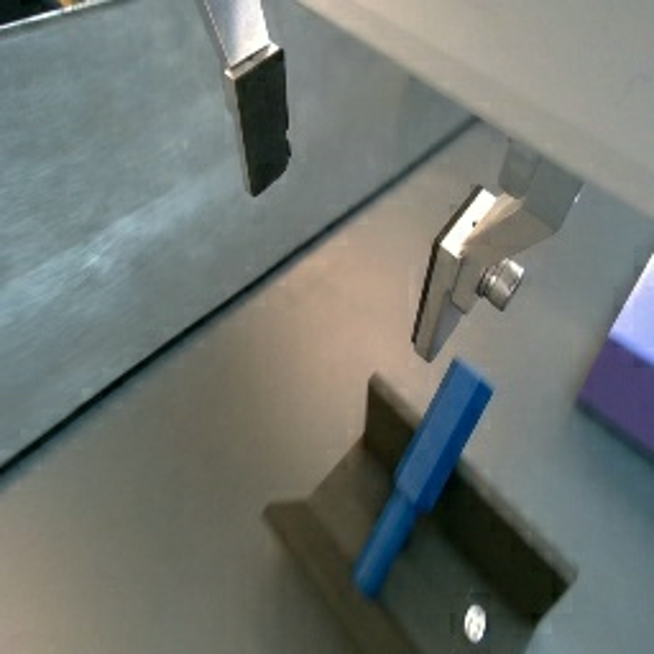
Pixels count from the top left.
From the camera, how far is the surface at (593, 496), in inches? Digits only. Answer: 9.6
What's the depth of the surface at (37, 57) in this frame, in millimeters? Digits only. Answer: 291
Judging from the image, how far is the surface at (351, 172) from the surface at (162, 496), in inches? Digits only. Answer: 11.4
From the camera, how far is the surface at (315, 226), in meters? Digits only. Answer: 0.384
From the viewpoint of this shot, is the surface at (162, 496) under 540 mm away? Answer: yes
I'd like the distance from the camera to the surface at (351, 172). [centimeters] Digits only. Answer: 41.2
